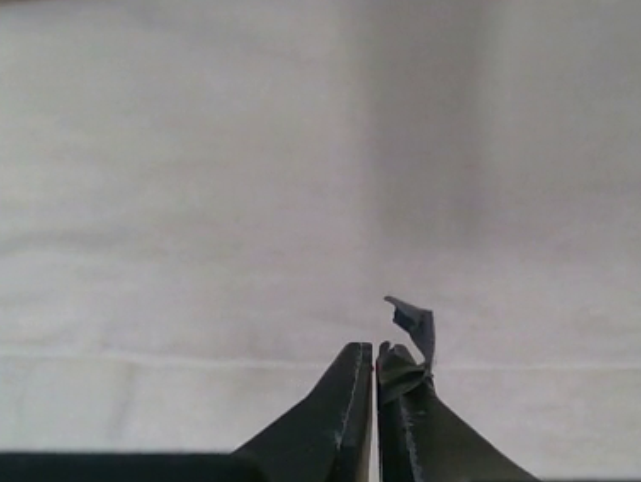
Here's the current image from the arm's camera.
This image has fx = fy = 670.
> how far is point x=451, y=445 from point x=24, y=275 in real life
[1] 17.8 cm
[2] 10.9 cm
[3] 29.1 cm
[4] 47.6 cm
1
> Give the depth of point x=293, y=385 relative to the camera.
[1] 4.0 cm
[2] 7.0 cm
[3] 12.2 cm
[4] 21.2 cm
4
> From where this photo was taken, how far away is point x=203, y=278?
[1] 39.5 cm
[2] 20.2 cm
2
